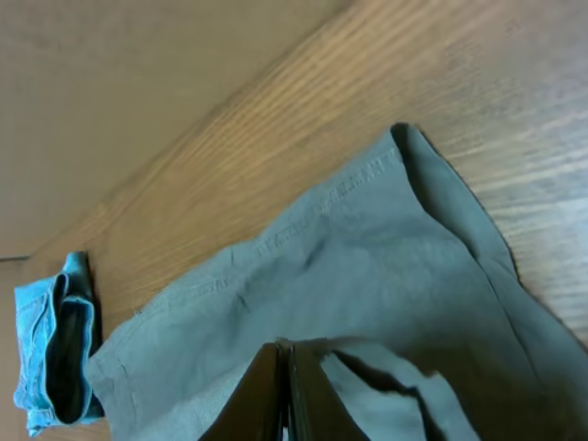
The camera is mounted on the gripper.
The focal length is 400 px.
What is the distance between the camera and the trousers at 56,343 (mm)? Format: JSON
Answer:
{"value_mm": 524}
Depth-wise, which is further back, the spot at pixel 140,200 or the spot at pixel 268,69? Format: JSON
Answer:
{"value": "spot at pixel 140,200"}
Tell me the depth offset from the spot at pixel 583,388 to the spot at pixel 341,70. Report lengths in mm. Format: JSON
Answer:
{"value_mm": 105}
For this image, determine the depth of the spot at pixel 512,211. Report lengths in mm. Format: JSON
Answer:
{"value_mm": 203}
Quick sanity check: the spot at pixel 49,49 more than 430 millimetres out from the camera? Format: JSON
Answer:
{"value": false}
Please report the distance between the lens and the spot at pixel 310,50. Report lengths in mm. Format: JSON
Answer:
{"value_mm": 305}
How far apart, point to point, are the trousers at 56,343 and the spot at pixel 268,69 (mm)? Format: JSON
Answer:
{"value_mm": 459}
